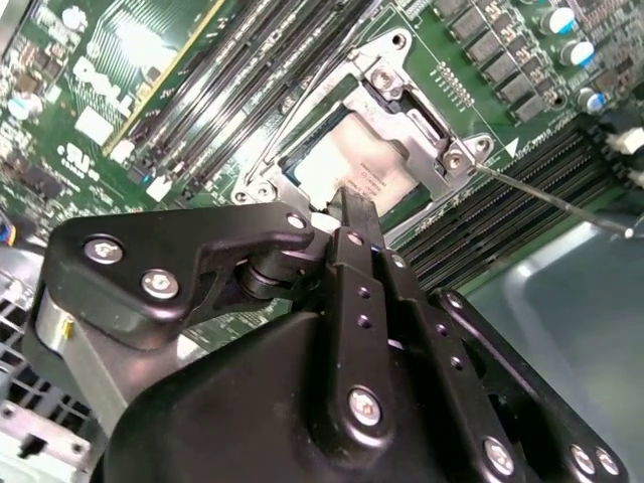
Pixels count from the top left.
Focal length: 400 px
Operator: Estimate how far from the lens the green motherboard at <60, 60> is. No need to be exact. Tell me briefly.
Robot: Close to 160 mm.
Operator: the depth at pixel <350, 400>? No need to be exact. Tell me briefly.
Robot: Maybe 62 mm.
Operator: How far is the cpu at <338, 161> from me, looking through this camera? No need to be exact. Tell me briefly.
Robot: About 168 mm.
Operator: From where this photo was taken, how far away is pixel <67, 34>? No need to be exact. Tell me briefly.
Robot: 155 mm.
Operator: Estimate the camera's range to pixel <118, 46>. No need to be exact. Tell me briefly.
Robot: About 156 mm from the camera.
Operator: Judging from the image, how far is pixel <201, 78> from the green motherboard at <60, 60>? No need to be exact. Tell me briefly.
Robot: I'd say 59 mm.
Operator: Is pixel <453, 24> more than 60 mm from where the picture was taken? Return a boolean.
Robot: True
